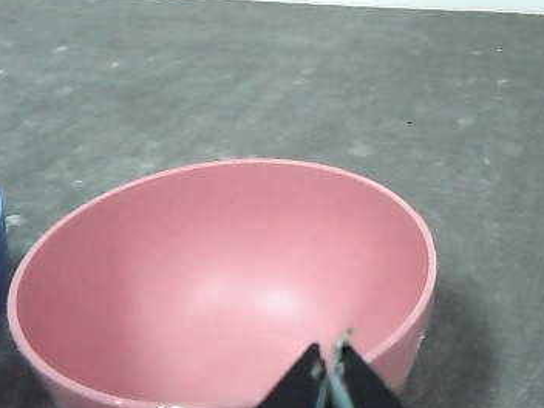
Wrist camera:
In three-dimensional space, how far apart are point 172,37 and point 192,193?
Roughly 0.441 meters in a straight line.
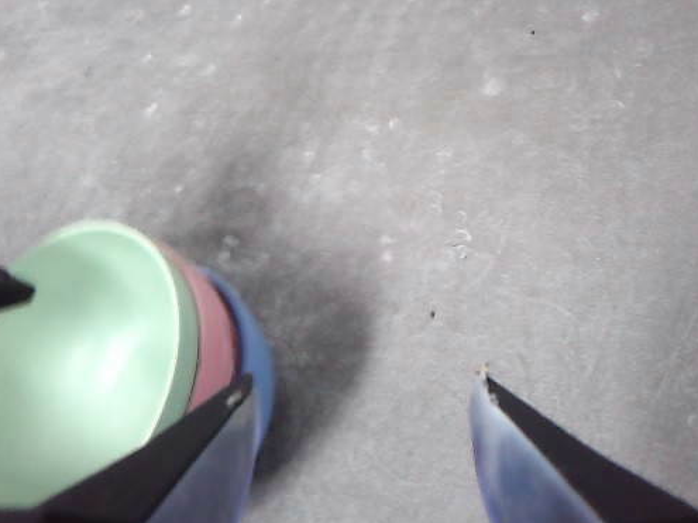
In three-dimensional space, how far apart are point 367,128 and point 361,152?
Roughly 0.024 meters in a straight line.
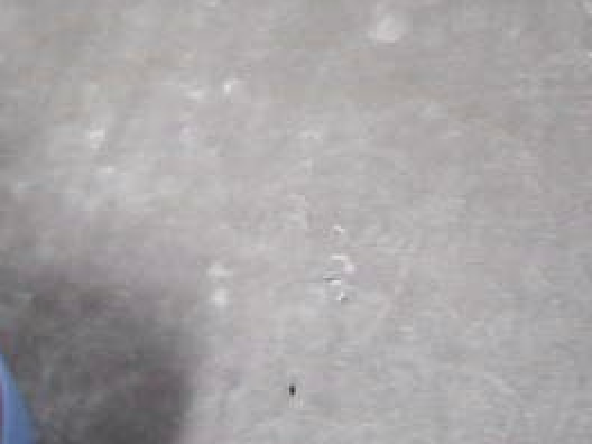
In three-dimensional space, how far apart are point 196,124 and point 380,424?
Roughly 0.181 meters in a straight line.
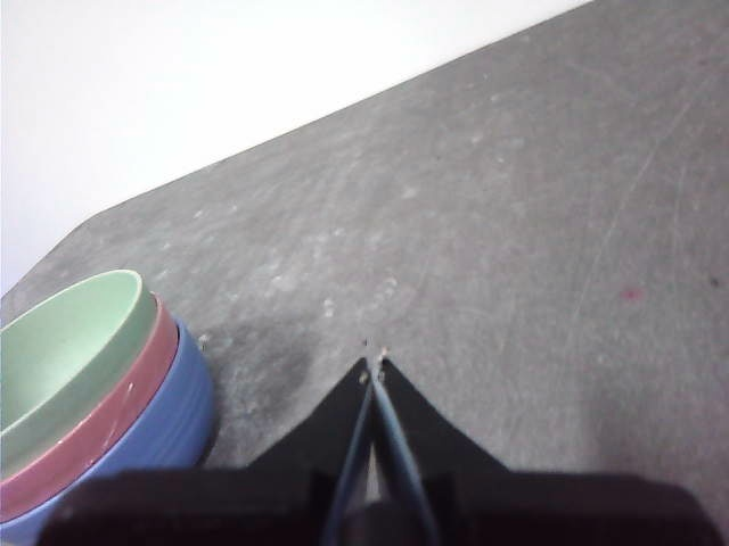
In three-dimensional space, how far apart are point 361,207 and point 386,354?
Roughly 0.212 meters in a straight line.
